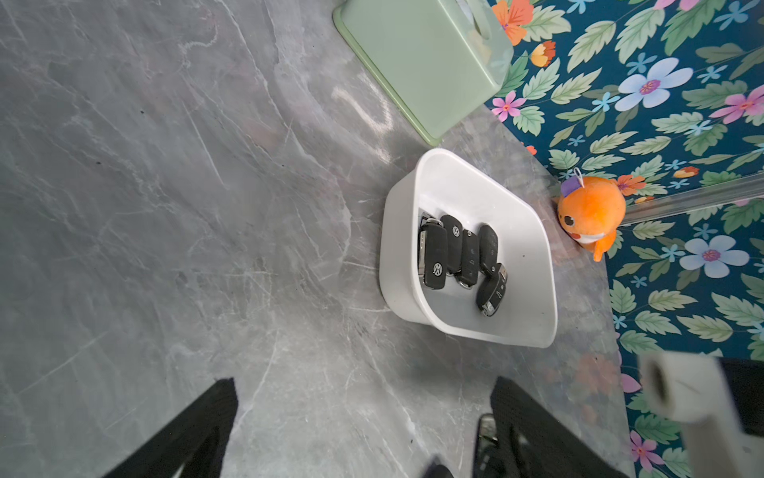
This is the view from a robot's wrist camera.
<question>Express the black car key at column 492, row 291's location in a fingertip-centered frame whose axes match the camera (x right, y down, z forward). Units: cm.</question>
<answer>(15.3, 0.9, 24.0)</answer>
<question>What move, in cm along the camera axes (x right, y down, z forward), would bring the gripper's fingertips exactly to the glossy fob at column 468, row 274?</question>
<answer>(11.7, -1.2, 22.3)</answer>
